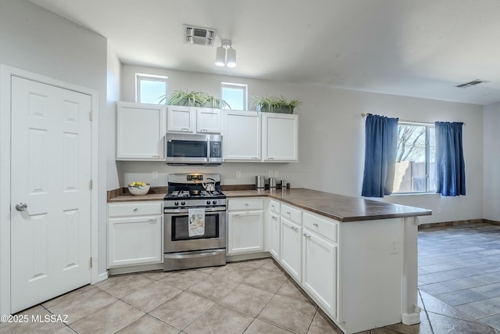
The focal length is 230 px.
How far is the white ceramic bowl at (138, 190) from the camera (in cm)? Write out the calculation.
Endpoints: (127, 189), (150, 188)
True span ≈ 30.1 cm
Apparent span = √((150 - 127)² + (189 - 188)²) = 23 px
Distance = focal length × true span / apparent span = 230 × 30.1 / 23 = 301.0 cm
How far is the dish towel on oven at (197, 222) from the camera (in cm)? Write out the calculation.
Endpoints: (196, 208), (196, 237)
True span ≈ 36.9 cm
Apparent span = 237 - 208 = 29 px
Distance = focal length × true span / apparent span = 230 × 36.9 / 29 = 292.7 cm
